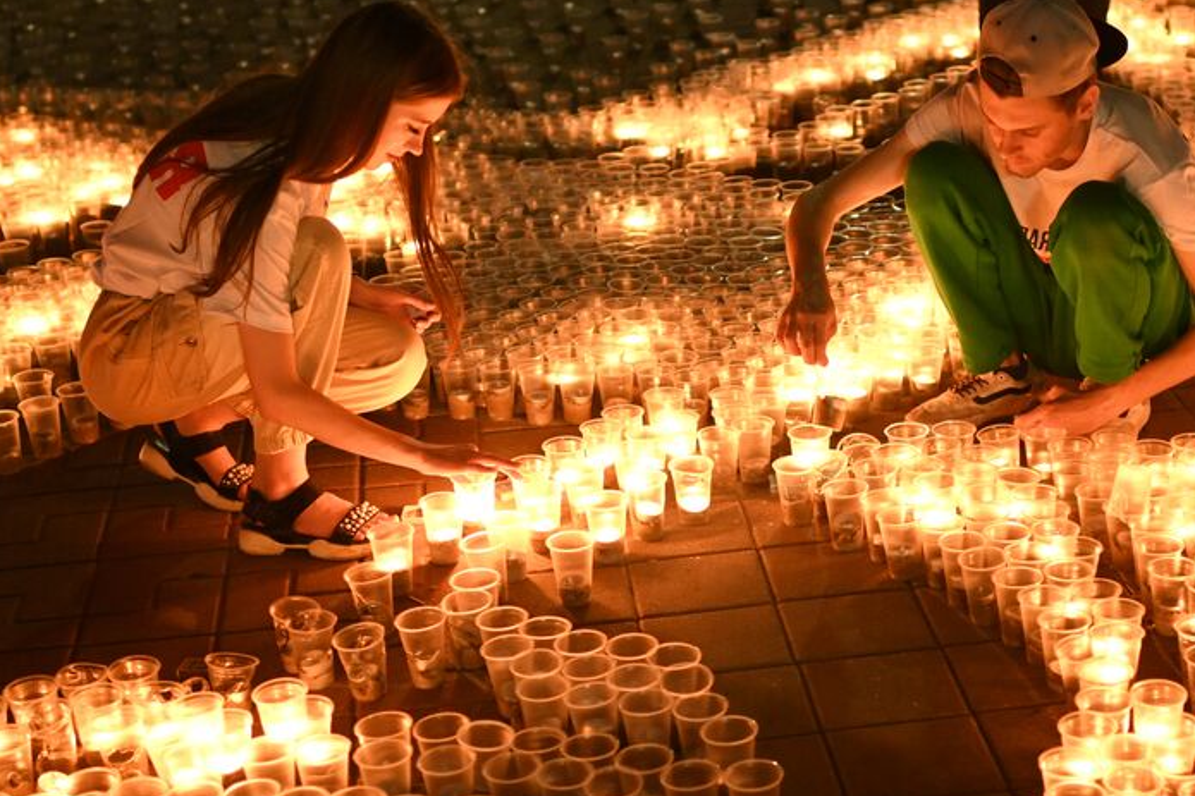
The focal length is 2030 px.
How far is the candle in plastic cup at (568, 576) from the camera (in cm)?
487.1
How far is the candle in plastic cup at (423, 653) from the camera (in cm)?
455.9
